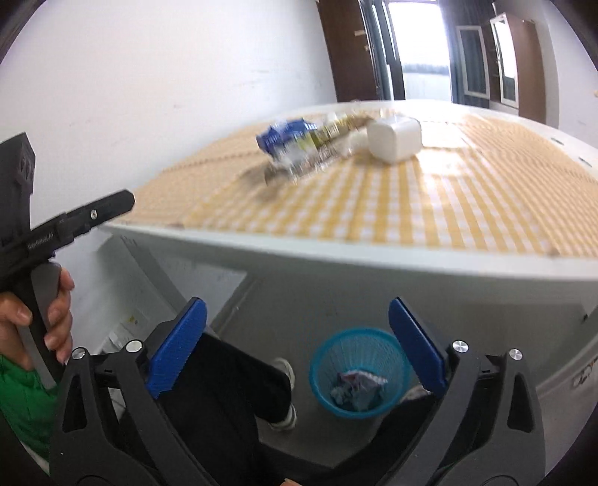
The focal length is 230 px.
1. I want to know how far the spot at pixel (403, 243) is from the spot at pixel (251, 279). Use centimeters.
108.7
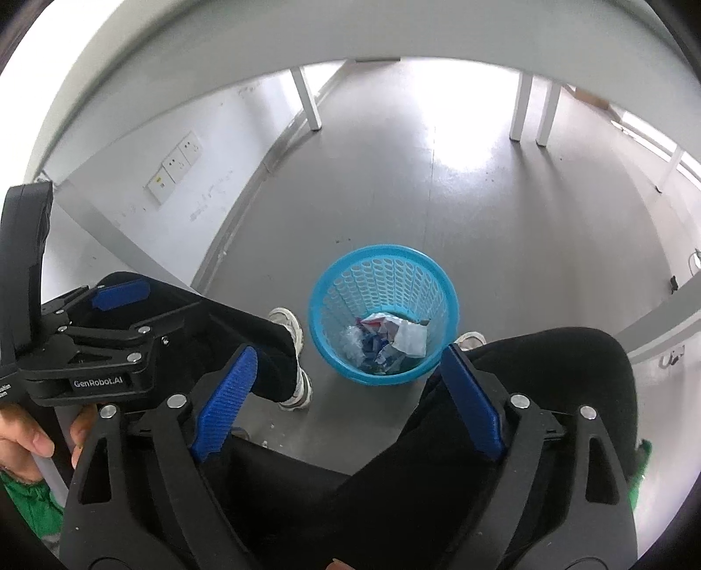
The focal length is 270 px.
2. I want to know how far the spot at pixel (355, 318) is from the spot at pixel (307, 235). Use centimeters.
36.5
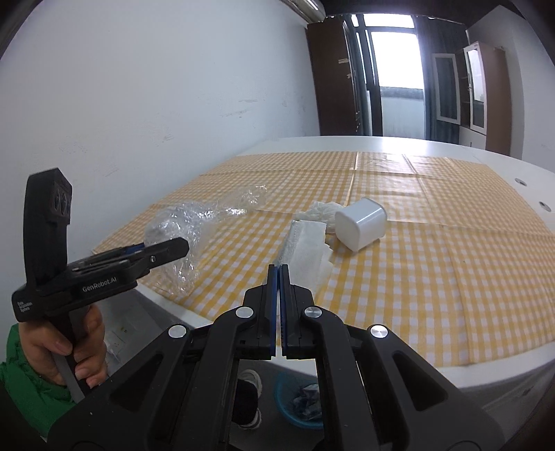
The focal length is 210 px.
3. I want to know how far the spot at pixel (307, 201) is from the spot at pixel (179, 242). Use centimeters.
34.3
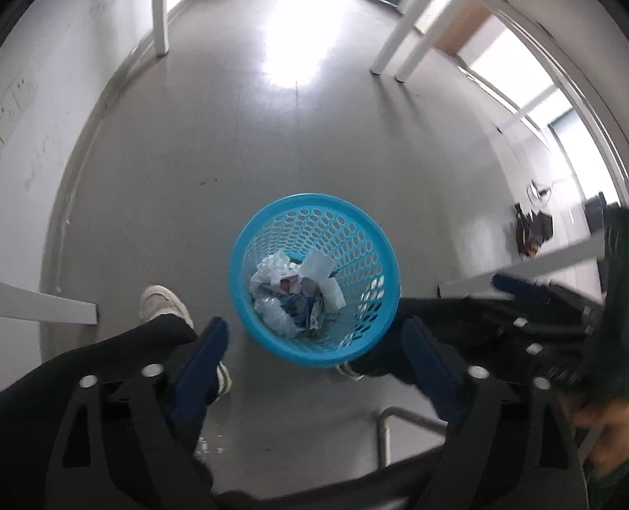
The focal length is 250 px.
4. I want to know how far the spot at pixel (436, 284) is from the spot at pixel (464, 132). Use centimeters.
95.8
